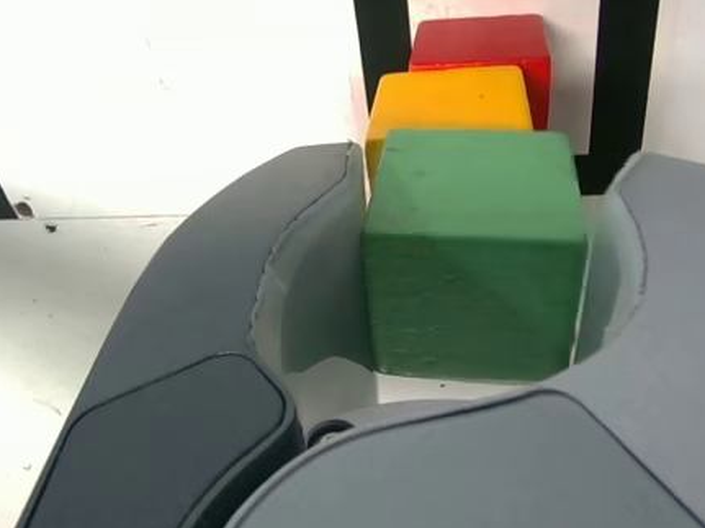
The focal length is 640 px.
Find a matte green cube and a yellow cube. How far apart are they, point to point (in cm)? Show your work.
Matte green cube: pixel (475, 228), depth ≈ 11.1 cm
Yellow cube: pixel (484, 97), depth ≈ 16.3 cm
Gap across the image ≈ 3.4 cm
Depth gap = 16.3 - 11.1 = 5.2 cm
Distance = √(gap across the image² + depth gap²) = √(3.4² + 5.2²) = 6.2 cm
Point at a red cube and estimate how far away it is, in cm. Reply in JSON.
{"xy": [511, 40], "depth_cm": 19.0}
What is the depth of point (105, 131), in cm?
25.8
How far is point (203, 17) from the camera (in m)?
0.224
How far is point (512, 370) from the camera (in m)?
0.121
